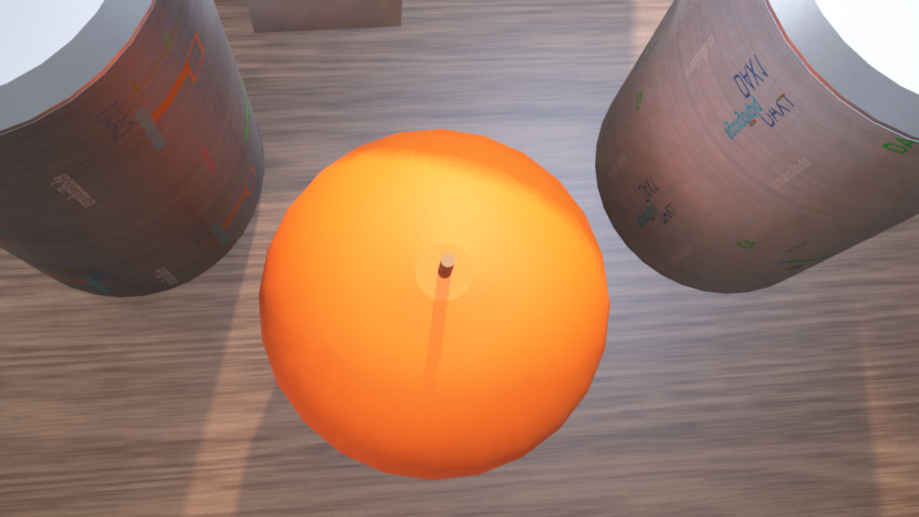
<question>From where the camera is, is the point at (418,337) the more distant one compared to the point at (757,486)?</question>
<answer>no</answer>
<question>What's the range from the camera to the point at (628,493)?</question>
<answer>247 mm</answer>
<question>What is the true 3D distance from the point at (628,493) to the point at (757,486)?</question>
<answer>33 mm</answer>
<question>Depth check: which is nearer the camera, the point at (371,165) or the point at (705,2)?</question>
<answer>the point at (705,2)</answer>
